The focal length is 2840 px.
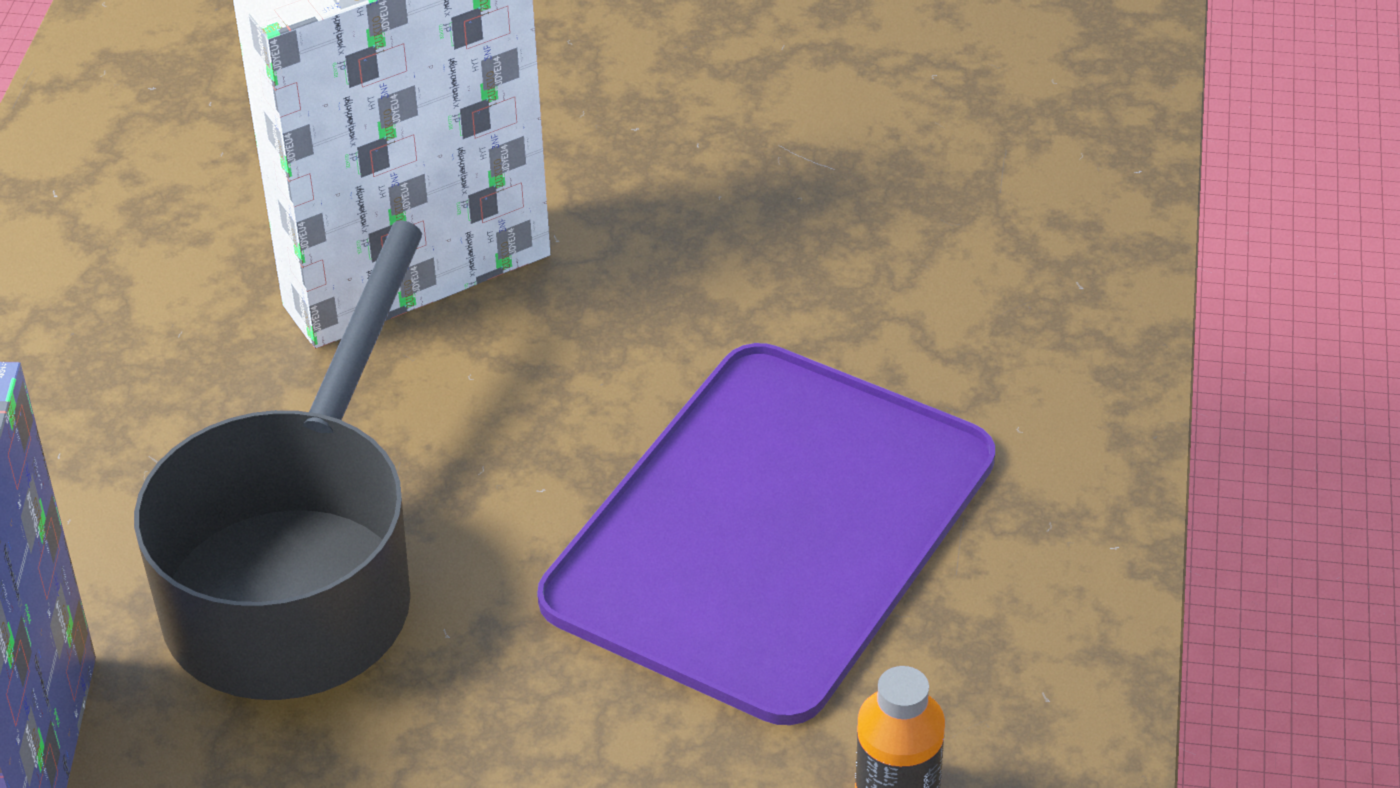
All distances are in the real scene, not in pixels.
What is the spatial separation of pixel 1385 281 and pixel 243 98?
5.486 ft

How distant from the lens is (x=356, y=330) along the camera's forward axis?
1904mm

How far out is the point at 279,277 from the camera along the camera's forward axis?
6.755 feet

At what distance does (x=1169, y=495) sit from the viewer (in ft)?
6.34

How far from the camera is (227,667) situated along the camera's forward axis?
5.903 ft

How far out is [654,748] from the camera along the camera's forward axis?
178.5 centimetres

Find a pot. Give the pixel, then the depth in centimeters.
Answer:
[284, 531], 191.6 centimeters

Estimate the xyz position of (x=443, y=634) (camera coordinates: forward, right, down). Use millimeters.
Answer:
(1854, -167, 157)

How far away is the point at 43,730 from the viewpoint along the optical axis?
5.618 ft

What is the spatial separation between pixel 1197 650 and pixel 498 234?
1227 mm

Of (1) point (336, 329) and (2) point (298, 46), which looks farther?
(1) point (336, 329)

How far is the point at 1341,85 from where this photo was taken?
3.69 meters

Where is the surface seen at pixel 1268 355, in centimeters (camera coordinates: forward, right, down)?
(333.7, 66.8, -4.5)

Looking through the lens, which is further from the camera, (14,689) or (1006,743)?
(1006,743)

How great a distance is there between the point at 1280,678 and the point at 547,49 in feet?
3.83

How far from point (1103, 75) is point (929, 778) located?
752mm

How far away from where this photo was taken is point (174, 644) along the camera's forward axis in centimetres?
182.4
